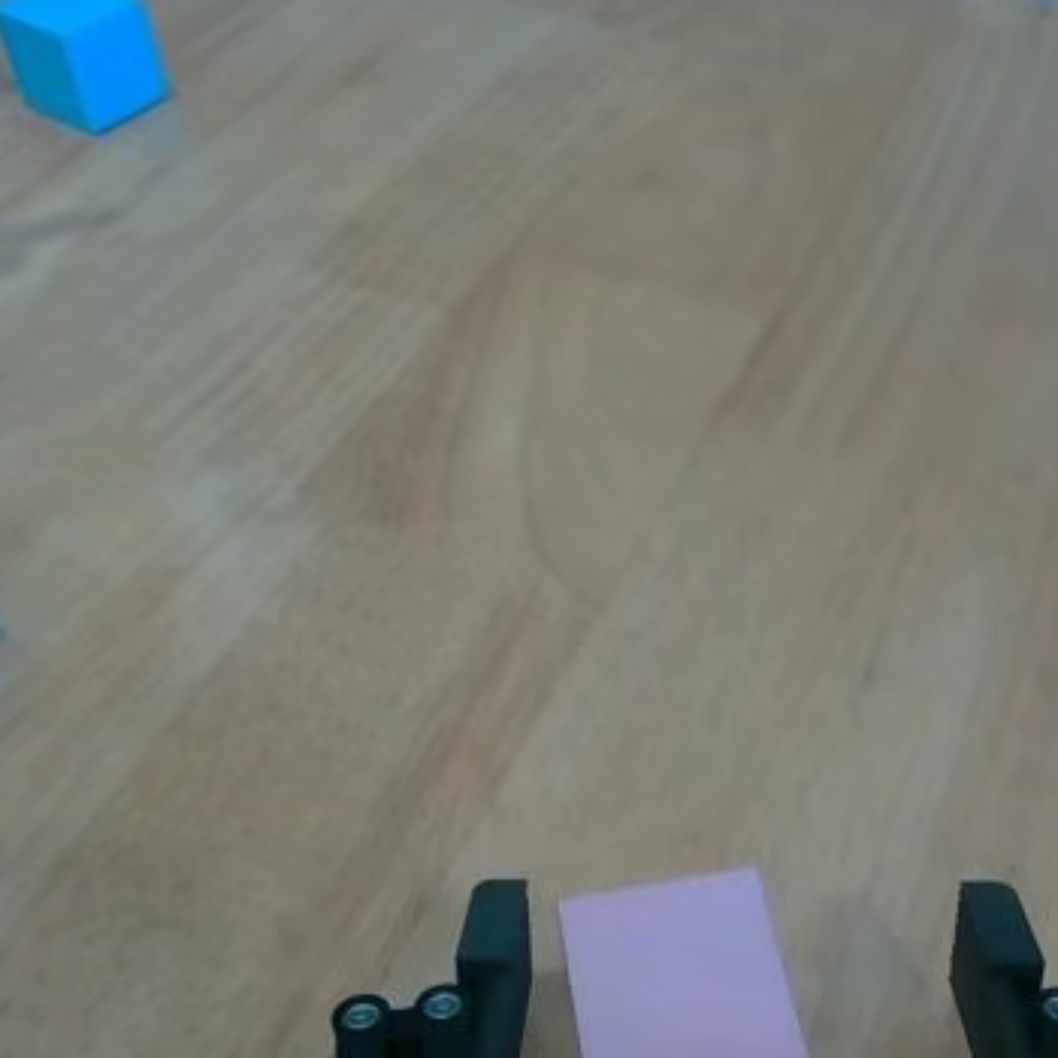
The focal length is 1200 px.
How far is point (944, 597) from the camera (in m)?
0.251
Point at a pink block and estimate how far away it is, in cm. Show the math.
Pixel: (684, 1005)
Edges: (576, 1026), (792, 998)
Apparent span = sqrt((792 - 576)**2 + (1026 - 998)**2) = 218 px
Actual span ~ 3.0 cm
Distance = focal length * actual span / apparent span = 1200 * 3.0 / 218 = 16.5 cm
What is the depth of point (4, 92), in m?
0.368
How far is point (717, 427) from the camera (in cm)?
28.2
